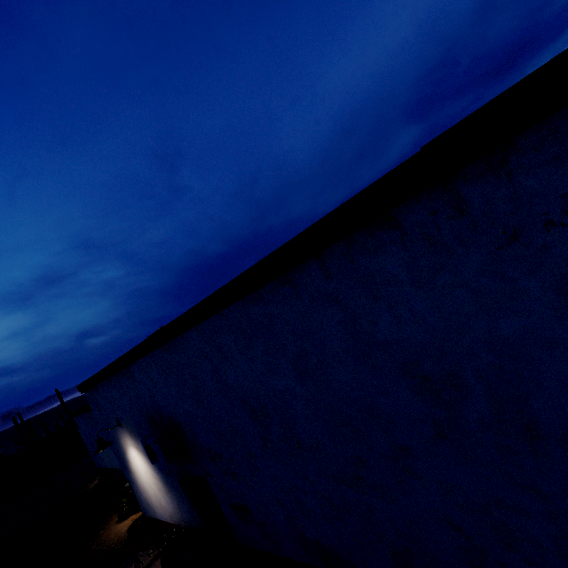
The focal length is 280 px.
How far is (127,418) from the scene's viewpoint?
7.05 m

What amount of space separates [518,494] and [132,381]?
259 inches

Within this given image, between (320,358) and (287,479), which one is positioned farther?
(287,479)

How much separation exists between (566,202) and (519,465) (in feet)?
6.76

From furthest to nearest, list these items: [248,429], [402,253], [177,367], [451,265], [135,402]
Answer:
[135,402] > [177,367] > [248,429] > [402,253] > [451,265]

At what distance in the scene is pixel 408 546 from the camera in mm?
3166

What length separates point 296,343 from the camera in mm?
3305

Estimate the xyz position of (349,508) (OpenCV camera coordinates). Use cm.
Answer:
(81, 279, 353)

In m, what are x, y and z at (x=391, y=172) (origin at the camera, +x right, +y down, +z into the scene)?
(0.83, -0.86, 2.19)

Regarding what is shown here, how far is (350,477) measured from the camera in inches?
133

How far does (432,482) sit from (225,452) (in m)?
3.32

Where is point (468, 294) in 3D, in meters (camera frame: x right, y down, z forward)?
(1.42, 0.08, 2.20)

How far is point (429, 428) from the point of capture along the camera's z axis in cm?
266

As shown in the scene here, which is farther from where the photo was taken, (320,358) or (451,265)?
(320,358)

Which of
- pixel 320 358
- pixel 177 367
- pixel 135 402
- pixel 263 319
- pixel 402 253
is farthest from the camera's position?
pixel 135 402

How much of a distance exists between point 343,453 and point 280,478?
1.40m

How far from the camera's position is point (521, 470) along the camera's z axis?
91.0 inches

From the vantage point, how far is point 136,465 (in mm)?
7602

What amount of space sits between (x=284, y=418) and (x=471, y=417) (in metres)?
2.19

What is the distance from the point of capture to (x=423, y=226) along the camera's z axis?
224cm

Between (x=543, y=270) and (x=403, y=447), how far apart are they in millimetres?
2068

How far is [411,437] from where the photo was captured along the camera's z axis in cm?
279

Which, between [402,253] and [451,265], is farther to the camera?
[402,253]
